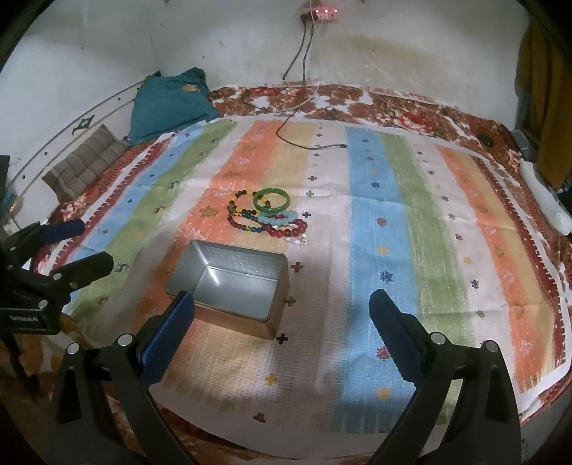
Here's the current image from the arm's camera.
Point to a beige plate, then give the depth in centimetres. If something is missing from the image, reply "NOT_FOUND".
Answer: NOT_FOUND
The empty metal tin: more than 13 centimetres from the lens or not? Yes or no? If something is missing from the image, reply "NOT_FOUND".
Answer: yes
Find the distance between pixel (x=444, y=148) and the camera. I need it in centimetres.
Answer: 59.3 centimetres
